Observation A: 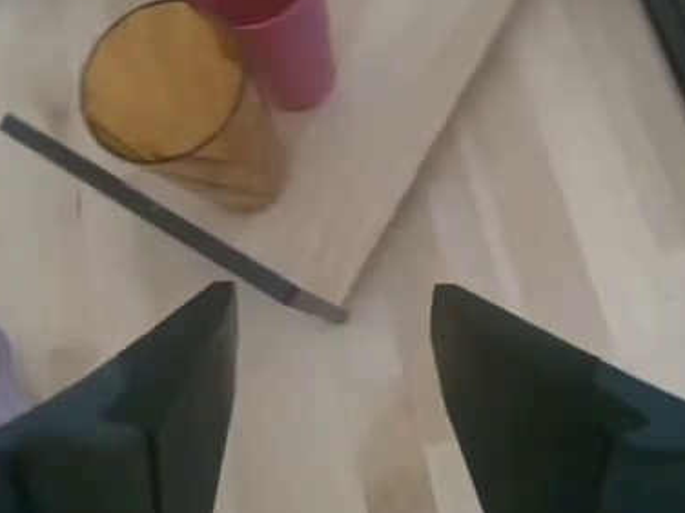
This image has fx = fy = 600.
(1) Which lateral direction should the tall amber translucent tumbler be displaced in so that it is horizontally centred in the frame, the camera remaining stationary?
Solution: right
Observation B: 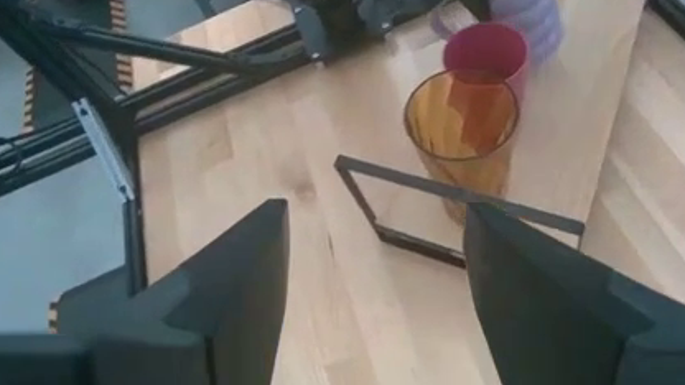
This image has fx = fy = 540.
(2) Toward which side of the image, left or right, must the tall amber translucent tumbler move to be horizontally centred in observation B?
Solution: left
